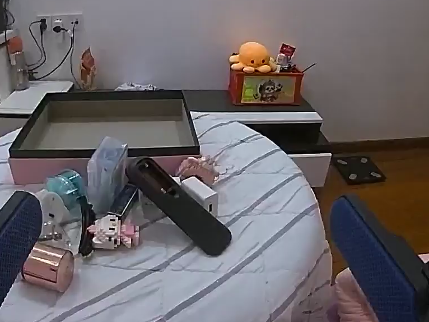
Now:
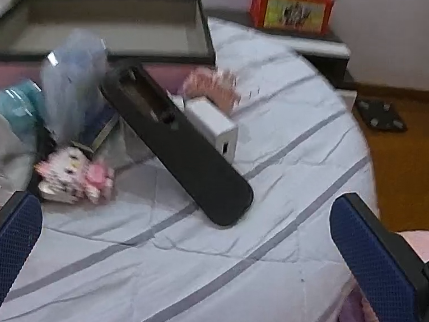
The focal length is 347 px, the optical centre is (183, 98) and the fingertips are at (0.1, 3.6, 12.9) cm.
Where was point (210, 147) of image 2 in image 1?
[201, 207]
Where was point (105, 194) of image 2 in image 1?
[135, 242]
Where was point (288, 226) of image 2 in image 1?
[256, 252]
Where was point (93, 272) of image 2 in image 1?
[133, 287]
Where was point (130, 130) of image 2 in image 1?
[148, 201]
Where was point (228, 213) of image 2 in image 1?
[216, 247]
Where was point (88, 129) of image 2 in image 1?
[115, 202]
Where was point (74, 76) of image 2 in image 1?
[107, 166]
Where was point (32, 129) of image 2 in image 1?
[76, 204]
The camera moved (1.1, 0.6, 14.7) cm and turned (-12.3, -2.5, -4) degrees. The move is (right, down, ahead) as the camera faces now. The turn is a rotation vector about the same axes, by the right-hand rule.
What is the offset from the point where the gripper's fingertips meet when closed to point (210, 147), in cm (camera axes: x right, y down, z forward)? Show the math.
Same point in image 1: (201, 207)
Lens distortion: too large to triangulate
Depth by eye ≈ 24.7 cm
Right of the camera = (x − centre x) × depth / focal length = (210 − 183) × 24.7 / 347 = 1.9 cm
Down from the camera = (y − centre y) × depth / focal length = (147 − 98) × 24.7 / 347 = 3.5 cm
Offset = (right, down, depth) − fingertips = (1.9, 3.5, 24.7) − (0.1, 3.6, 12.9) = (1.8, -0.1, 11.8) cm
Between the fingers? no
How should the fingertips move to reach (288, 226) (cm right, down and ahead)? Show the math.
Same point in image 1: (256, 252)
Lens distortion: too large to triangulate
Depth by eye ≈ 23.0 cm
Right of the camera ≈ 7.6 cm
Down from the camera ≈ 9.2 cm
Offset = (right, down, depth) − fingertips = (7.6, 9.2, 23.0) − (0.1, 3.6, 12.9) = (7.5, 5.6, 10.1) cm
Between the fingers? no
